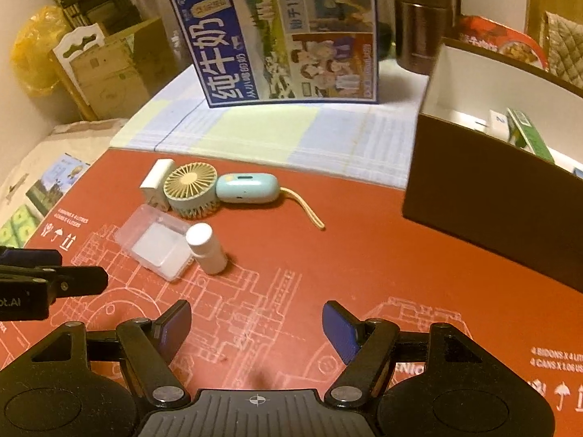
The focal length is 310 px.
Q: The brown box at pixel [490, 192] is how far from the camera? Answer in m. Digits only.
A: 0.191
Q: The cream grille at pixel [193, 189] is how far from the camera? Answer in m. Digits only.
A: 0.321
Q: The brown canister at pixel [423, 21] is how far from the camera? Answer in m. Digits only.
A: 0.367
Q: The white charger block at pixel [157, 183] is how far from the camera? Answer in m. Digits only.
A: 0.331
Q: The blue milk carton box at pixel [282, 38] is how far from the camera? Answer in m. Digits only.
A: 0.351
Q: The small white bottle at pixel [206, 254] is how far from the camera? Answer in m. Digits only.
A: 0.262
